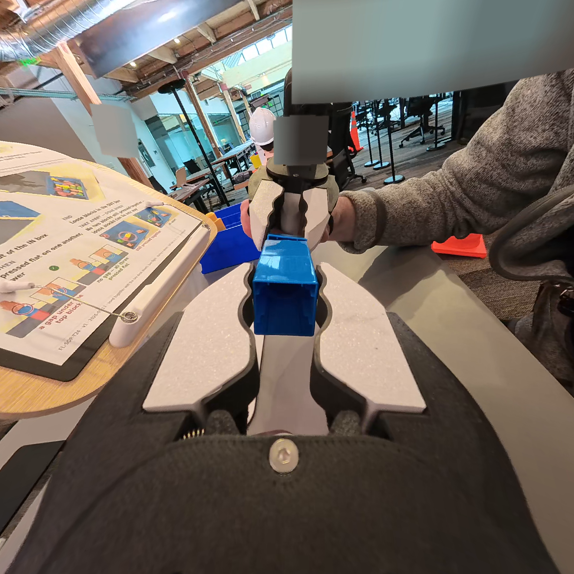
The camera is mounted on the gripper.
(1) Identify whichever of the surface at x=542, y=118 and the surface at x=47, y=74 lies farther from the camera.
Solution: The surface at x=47, y=74.
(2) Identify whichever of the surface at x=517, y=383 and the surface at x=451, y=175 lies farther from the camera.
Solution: The surface at x=451, y=175.
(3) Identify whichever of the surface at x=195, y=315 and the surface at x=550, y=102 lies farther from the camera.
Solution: The surface at x=550, y=102.
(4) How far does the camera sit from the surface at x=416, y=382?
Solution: 68 mm.
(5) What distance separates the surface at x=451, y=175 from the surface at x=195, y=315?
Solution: 447 mm.
